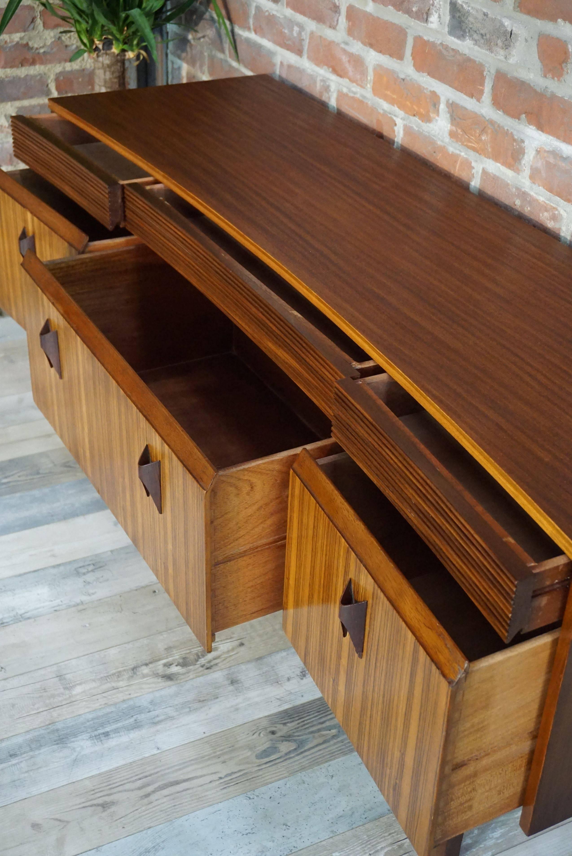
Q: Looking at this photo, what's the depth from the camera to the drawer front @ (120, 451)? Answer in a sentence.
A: The drawer front @ (120, 451) sits 2.18 meters from the camera.
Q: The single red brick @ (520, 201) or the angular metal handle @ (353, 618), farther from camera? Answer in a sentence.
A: Comparing how far the single red brick @ (520, 201) and the angular metal handle @ (353, 618) are from the camera, the farther is the single red brick.
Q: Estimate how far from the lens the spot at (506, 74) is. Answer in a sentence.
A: From the viewpoint of this photo, the spot at (506, 74) is 2.16 meters away.
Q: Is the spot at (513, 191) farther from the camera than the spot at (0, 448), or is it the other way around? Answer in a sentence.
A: Between the spot at (513, 191) and the spot at (0, 448), the more distant from the lens is the spot at (0, 448).
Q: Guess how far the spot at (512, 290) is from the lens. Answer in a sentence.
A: The z-distance from the camera to the spot at (512, 290) is 1.97 meters.
